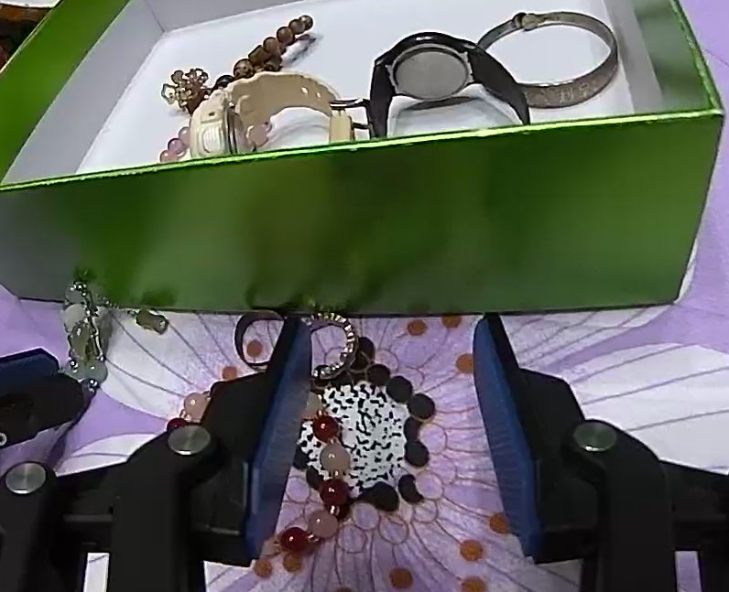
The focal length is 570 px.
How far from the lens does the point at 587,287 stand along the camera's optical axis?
0.466 feet

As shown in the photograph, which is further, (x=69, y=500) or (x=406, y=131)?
(x=406, y=131)

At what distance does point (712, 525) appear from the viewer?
6.8 centimetres

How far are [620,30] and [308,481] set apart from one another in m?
0.197

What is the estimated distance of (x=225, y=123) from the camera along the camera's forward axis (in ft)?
0.604

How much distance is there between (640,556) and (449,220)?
8.4cm

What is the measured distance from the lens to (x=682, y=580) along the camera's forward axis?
11.1cm

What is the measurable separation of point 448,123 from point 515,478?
0.507 ft

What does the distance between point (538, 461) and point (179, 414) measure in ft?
0.431

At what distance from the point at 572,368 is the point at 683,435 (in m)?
0.037

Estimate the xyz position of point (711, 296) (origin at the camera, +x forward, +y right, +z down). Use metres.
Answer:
(0.142, 0.100, 0.004)

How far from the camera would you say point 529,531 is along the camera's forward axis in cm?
7.3

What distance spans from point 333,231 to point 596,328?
0.257 ft

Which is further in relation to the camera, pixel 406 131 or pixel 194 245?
pixel 406 131

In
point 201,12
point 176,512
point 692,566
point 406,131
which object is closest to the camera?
point 176,512

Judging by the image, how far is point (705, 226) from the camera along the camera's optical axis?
15.2cm

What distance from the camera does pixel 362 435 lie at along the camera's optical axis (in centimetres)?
15.7

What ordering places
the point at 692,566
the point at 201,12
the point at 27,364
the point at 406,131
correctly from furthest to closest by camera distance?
the point at 201,12 > the point at 406,131 > the point at 27,364 > the point at 692,566

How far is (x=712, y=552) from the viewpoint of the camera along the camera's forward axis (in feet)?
0.224

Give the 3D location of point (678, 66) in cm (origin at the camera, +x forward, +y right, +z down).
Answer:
(10.7, 7.3, -5.0)

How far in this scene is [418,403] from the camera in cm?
15.6

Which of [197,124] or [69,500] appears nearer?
[69,500]

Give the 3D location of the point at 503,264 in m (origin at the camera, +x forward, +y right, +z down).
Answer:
(0.138, 0.034, -0.007)
